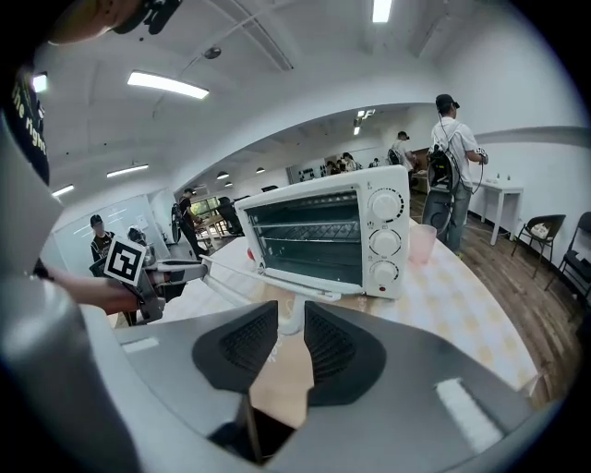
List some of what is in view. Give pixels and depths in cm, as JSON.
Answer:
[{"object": "pink cup", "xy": [421, 243], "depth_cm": 30.8}]

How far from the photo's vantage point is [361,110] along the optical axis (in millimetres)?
1867

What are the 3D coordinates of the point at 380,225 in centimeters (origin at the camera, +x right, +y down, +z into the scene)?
(13.7, -1.2, 20.3)

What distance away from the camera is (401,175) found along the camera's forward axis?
0.517ft

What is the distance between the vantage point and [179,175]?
3.600 meters

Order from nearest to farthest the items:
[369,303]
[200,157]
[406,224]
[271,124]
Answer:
1. [406,224]
2. [369,303]
3. [271,124]
4. [200,157]

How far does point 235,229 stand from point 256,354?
10.466 ft

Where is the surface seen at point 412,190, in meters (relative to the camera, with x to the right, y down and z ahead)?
(3.734, -1.362, 3.567)

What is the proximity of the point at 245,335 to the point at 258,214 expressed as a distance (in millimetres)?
400

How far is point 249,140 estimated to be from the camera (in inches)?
101.93

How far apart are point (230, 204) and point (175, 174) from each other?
3.230 m

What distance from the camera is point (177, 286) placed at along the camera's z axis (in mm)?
224

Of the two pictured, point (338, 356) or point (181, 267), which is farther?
point (181, 267)

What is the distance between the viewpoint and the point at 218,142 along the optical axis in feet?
9.127

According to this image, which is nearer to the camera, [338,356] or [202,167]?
[338,356]

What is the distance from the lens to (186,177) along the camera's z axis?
355.8 centimetres

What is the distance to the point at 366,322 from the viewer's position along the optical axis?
0.066 metres

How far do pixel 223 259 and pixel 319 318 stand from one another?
77.6 centimetres
